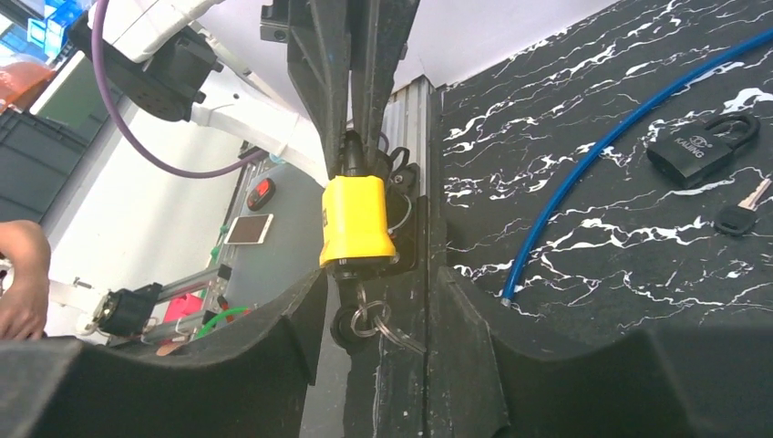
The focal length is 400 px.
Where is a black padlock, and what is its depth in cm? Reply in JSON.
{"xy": [688, 155], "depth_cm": 38.6}
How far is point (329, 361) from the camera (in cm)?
57.3
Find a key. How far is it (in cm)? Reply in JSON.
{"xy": [734, 223], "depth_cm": 35.6}
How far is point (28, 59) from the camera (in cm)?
191.3
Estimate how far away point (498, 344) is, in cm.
7.4
